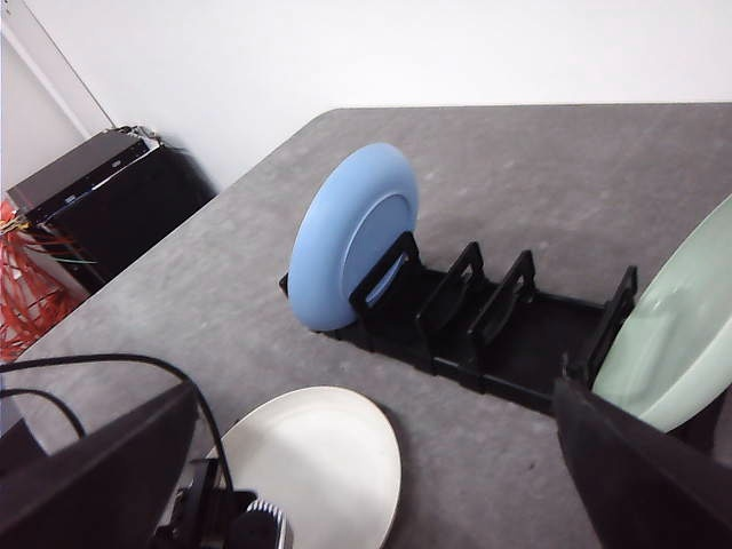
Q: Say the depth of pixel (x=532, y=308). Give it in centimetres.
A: It's 49.4 cm away.
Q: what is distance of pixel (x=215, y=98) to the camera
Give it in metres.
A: 1.399 m.
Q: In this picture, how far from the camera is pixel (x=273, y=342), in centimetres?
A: I'd say 61.0 cm.
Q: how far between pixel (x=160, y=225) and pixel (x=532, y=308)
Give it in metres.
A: Roughly 1.574 m.
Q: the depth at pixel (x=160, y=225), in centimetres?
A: Looks like 178.0 cm.
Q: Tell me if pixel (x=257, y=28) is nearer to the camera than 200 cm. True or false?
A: True.
